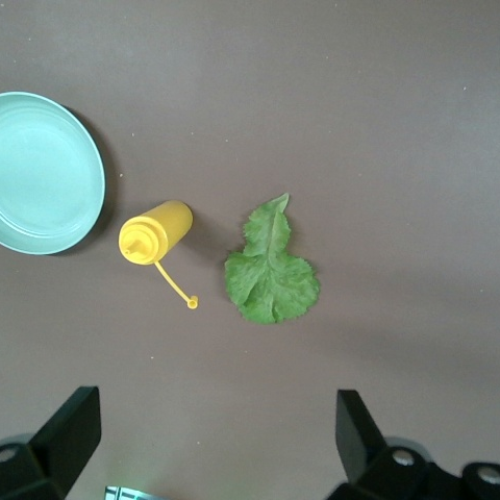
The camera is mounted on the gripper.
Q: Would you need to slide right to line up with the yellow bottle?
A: no
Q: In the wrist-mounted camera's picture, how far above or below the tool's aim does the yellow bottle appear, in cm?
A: 5 centimeters up
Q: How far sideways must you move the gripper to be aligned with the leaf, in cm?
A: 4 centimeters to the right
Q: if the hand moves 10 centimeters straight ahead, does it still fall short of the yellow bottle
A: yes
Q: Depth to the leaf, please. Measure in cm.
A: 52 centimeters
